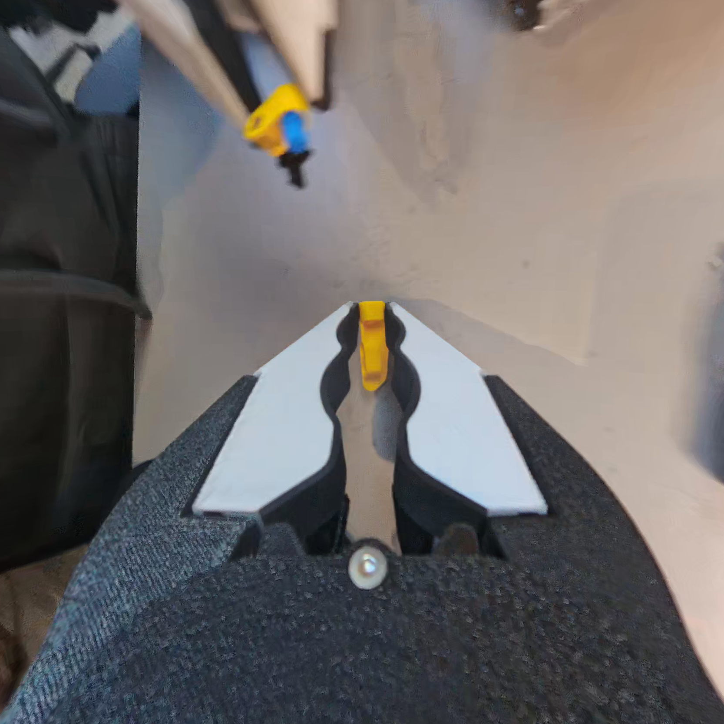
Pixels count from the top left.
Prompt: Which is more close to camera, pixel (253,679) or pixel (574,129)?
a: pixel (253,679) b: pixel (574,129)
Response: a

Prompt: Pixel (616,105) or pixel (35,683): which one is nearer the camera?
a: pixel (35,683) b: pixel (616,105)
Response: a

Prompt: Does pixel (600,392) sit beyond the 2 inches mark from the camera?
a: No b: Yes
Response: b

Prompt: Pick the farther one: pixel (1,331) or pixel (432,210).
a: pixel (432,210) b: pixel (1,331)
Response: b

Prompt: Any idea how far pixel (574,129) is from pixel (1,331)?
a: 11.6 inches b: 3.8 inches c: 8.0 inches d: 5.5 inches
Response: a

